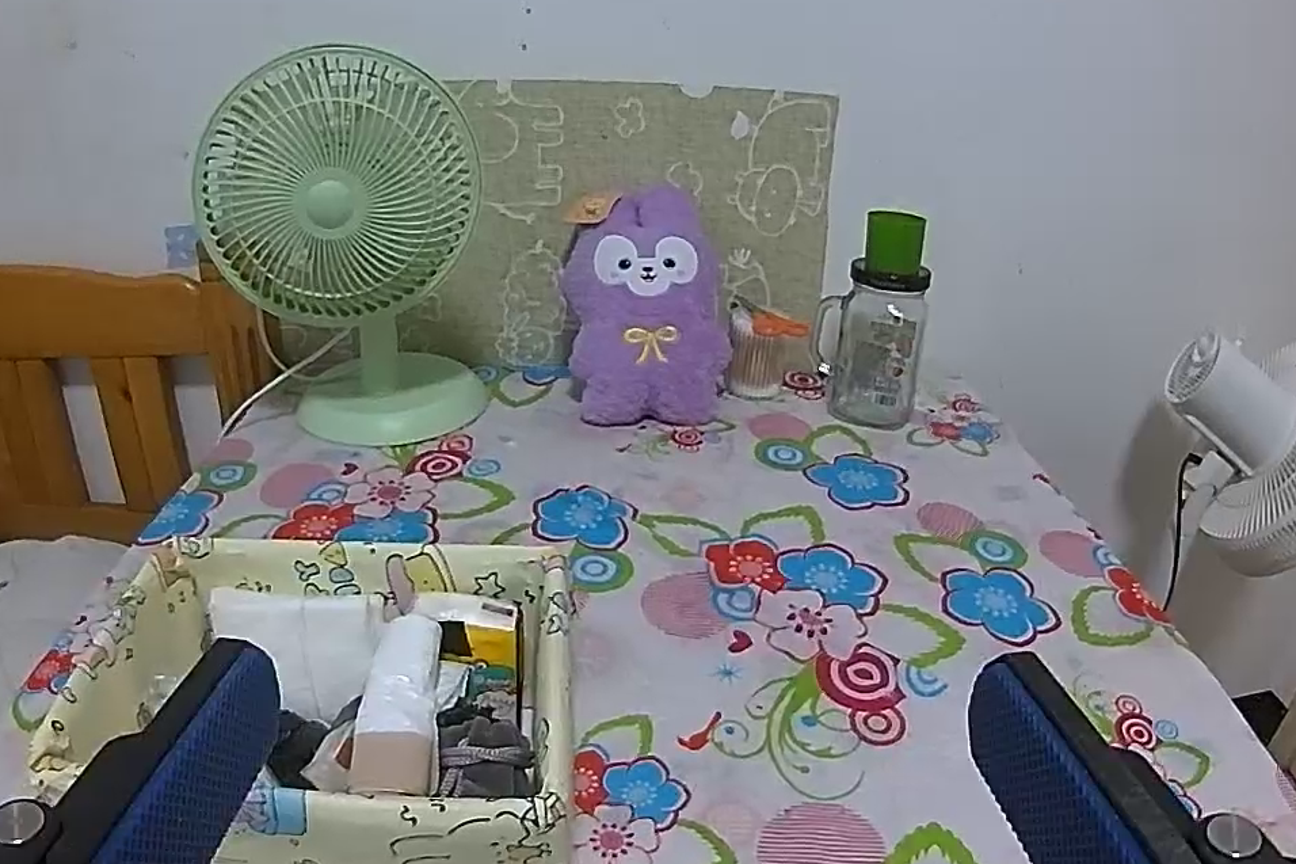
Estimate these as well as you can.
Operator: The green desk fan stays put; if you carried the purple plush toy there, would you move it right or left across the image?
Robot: left
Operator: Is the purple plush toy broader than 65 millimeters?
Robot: yes
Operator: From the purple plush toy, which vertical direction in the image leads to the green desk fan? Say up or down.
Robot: up
